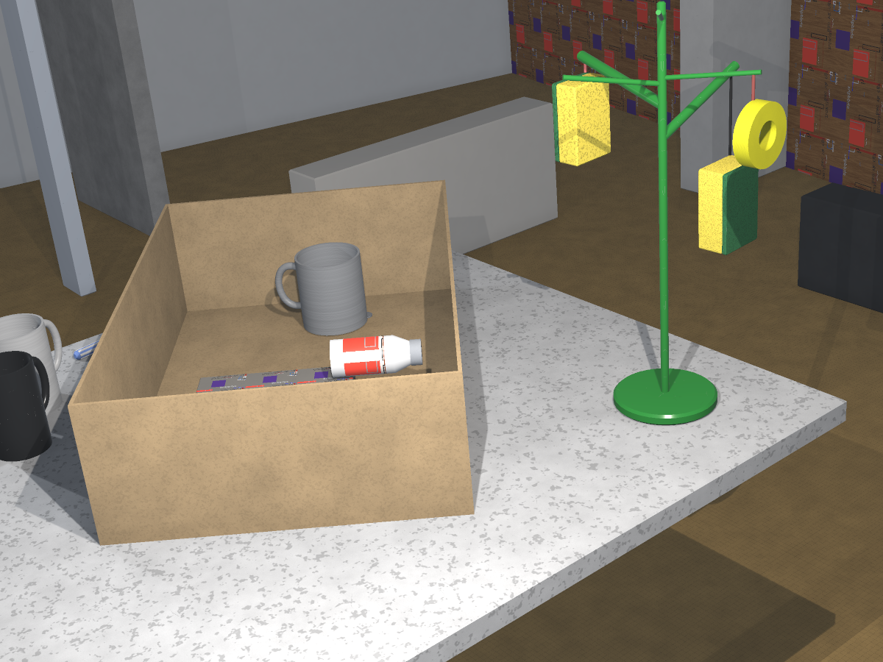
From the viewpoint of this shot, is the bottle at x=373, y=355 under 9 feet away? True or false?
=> true
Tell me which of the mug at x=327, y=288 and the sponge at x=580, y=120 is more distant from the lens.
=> mug
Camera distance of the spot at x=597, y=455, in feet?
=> 4.8
